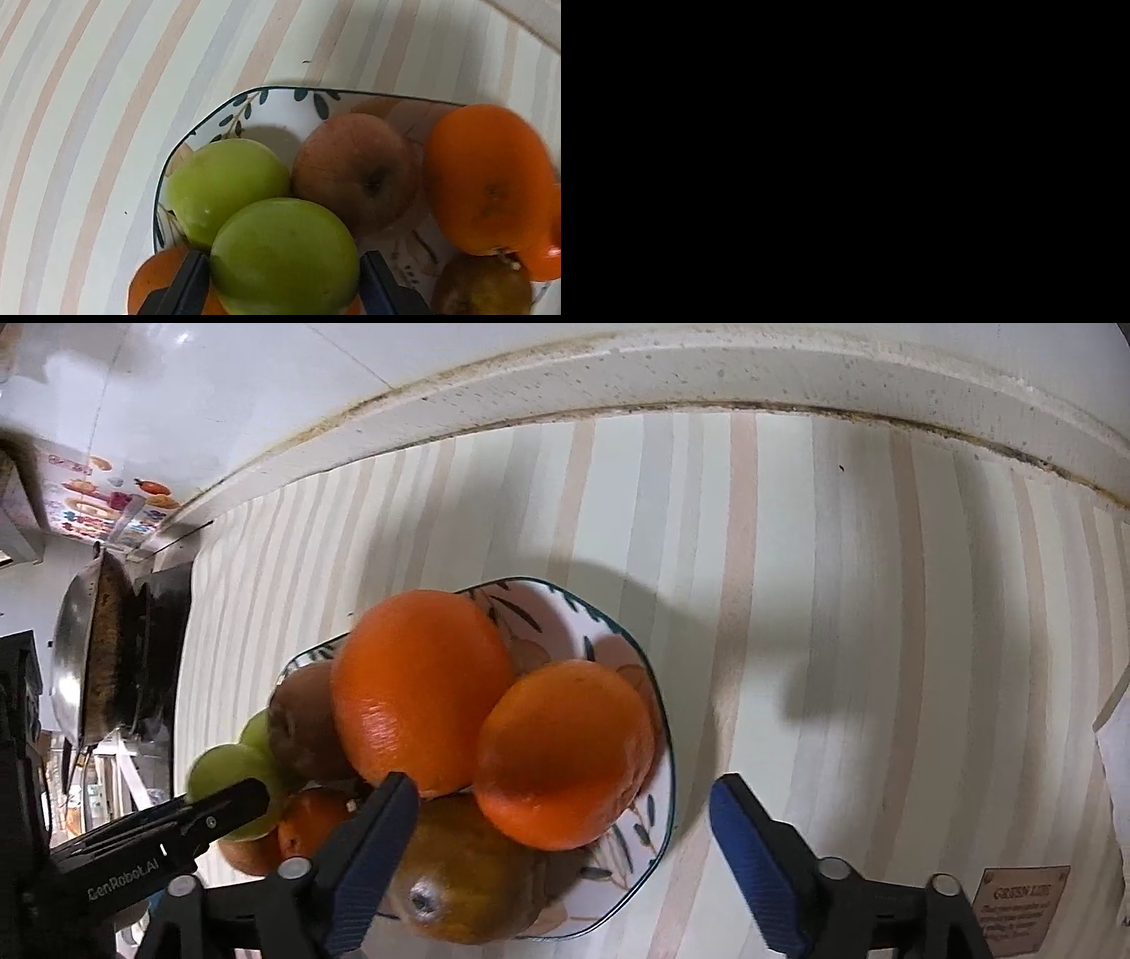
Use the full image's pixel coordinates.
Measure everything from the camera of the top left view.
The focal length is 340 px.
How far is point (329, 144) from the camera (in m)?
0.15
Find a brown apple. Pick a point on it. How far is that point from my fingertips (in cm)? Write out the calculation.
Where the fingertips would meet: at (280, 257), depth ≈ 13.1 cm
Brown apple: at (356, 174), depth ≈ 14.0 cm
Forward = object depth − fingertip depth = 14.0 − 13.1 = 0.9 cm
Right of the fingertips ≈ 3.2 cm
Down from the fingertips ≈ -3.2 cm
Distance = √(forward² + right² + down²) = √(0.9² + 3.2² + (-3.2)²) = 4.6 cm
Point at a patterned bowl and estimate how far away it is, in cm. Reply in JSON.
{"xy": [279, 101], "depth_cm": 18.5}
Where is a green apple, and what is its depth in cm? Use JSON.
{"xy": [284, 272], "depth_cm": 9.6}
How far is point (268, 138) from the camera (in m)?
0.20
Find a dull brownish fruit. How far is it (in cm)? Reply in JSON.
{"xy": [483, 297], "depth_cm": 14.4}
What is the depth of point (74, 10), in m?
0.21
